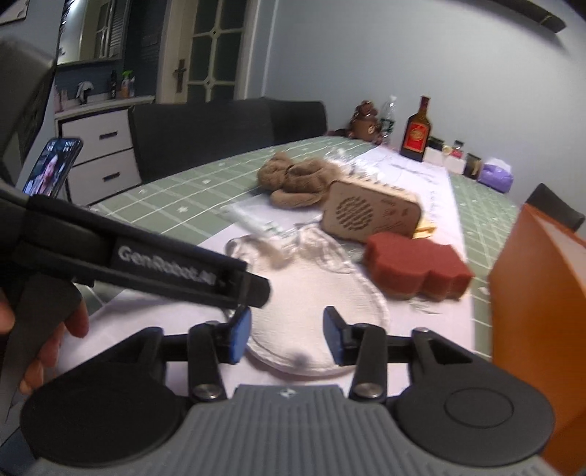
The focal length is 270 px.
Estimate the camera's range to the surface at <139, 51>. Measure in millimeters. 1466 mm
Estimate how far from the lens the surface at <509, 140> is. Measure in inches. 31.5 in
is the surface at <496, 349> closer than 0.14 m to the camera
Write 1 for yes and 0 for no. 0
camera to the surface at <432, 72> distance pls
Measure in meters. 0.851 m
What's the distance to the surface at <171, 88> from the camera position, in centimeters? 158.8 cm
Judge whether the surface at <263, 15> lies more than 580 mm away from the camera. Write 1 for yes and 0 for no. 1
